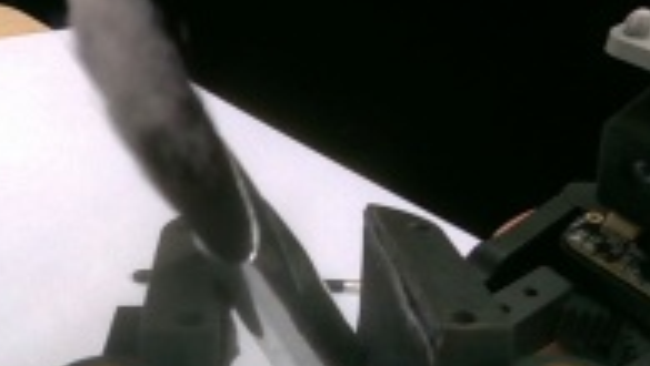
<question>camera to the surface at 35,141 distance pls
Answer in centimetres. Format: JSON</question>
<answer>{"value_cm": 39.8}</answer>
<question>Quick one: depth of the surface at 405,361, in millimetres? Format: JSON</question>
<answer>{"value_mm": 82}</answer>
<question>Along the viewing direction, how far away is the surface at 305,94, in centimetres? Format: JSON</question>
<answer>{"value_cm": 110.4}</answer>
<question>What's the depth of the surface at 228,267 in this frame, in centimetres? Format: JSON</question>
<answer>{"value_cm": 8.2}</answer>
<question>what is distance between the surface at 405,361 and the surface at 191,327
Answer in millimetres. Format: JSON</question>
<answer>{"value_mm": 25}</answer>
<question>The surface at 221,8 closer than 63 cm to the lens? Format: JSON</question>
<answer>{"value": false}</answer>
